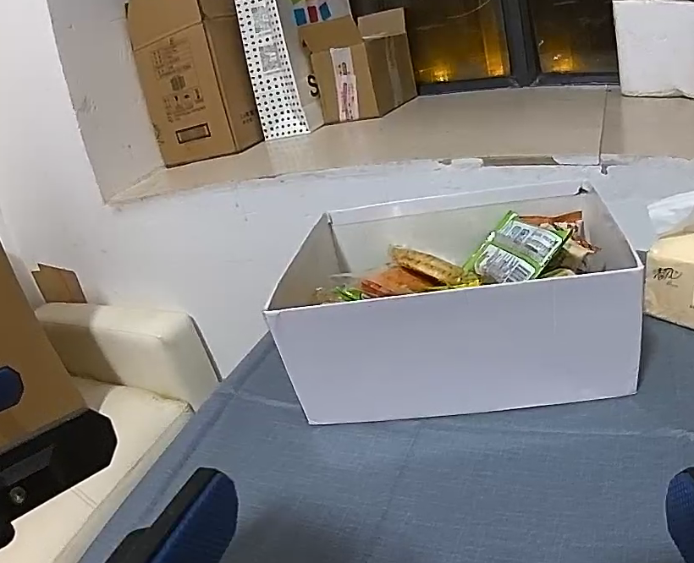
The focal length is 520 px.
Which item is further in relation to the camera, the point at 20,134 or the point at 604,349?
the point at 20,134

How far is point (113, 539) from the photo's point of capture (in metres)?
0.37

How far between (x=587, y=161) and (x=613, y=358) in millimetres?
277

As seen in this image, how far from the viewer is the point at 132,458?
893 mm

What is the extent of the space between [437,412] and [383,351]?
0.07m

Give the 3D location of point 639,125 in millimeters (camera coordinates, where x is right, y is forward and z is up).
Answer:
(389, 610, 225)

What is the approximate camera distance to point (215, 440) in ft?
1.51

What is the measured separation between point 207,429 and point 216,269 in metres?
0.47

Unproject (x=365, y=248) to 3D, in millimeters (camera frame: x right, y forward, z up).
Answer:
(20, 576, 37)

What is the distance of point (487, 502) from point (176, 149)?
3.211ft

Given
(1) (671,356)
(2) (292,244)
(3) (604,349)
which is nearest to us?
(3) (604,349)

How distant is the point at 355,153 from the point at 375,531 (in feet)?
1.81

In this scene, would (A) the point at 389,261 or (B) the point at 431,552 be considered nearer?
(B) the point at 431,552

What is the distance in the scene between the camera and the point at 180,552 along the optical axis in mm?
87

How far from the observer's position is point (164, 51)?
944 millimetres

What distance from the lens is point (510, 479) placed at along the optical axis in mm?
334

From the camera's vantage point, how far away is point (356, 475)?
0.38 meters

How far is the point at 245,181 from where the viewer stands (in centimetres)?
78.3

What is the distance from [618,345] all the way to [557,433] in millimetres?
82

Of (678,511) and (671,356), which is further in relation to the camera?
(671,356)

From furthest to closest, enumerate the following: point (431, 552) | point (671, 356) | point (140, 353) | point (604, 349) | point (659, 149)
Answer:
point (140, 353) > point (659, 149) > point (671, 356) > point (604, 349) > point (431, 552)

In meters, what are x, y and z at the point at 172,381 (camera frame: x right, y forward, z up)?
(-0.359, 1.001, -0.194)

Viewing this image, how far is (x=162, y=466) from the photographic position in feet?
1.46
